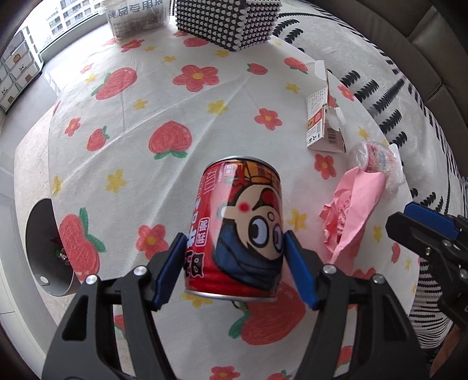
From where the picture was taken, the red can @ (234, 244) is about 9 centimetres away.
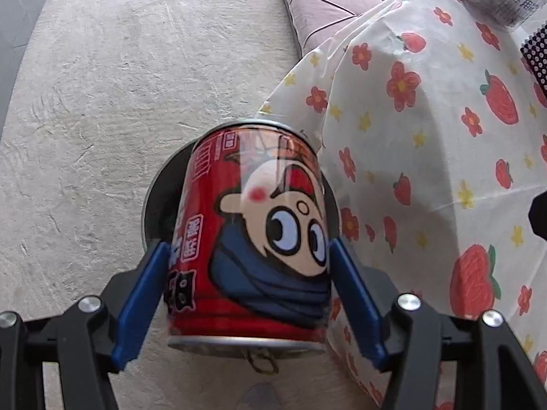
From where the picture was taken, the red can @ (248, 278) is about 8 centimetres away.
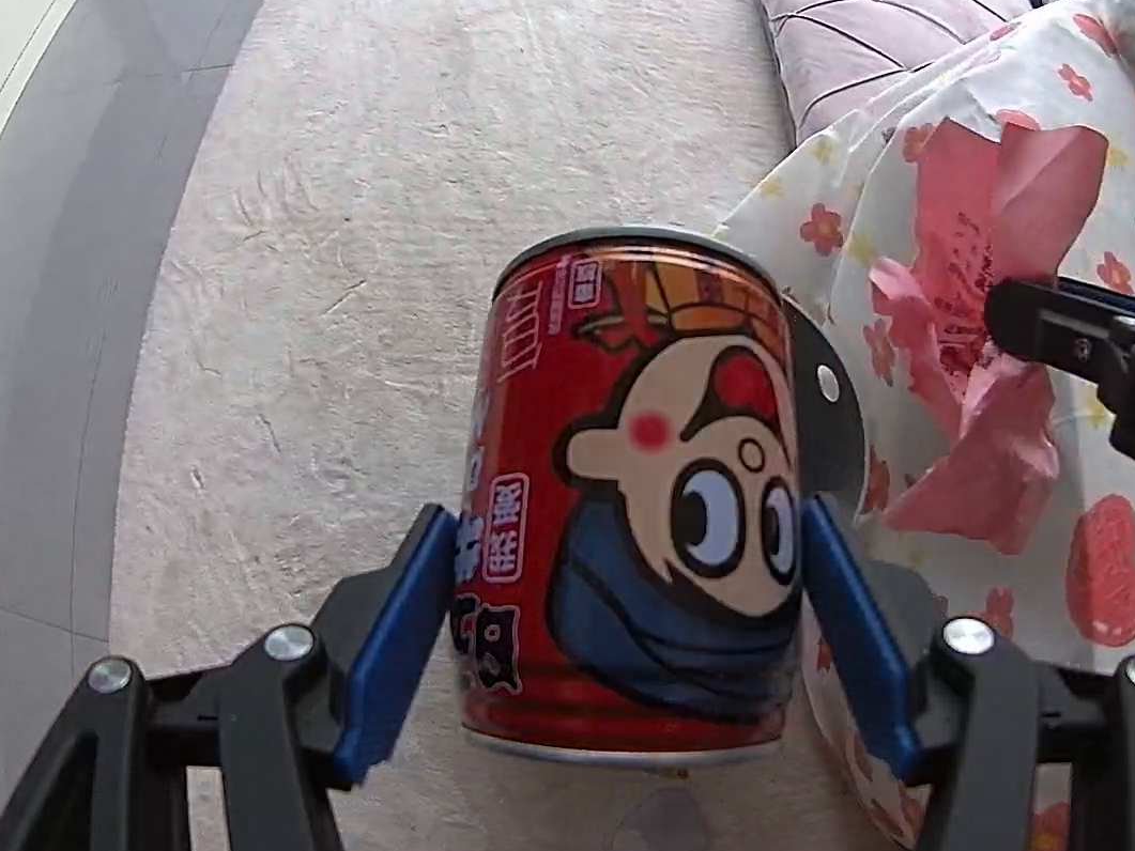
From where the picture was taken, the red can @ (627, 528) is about 9 centimetres away.
